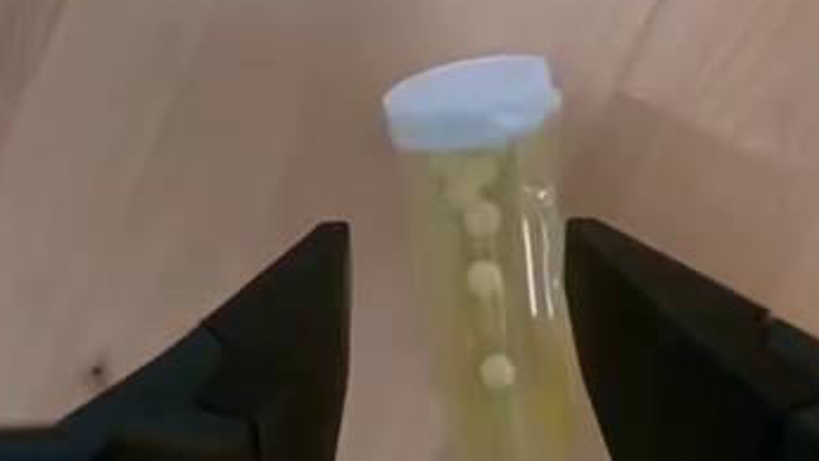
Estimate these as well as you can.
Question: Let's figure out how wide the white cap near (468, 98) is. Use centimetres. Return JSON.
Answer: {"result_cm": 1.5}

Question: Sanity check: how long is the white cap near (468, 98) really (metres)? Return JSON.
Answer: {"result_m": 0.031}

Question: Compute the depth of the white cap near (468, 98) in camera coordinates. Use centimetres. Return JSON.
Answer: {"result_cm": 13.1}

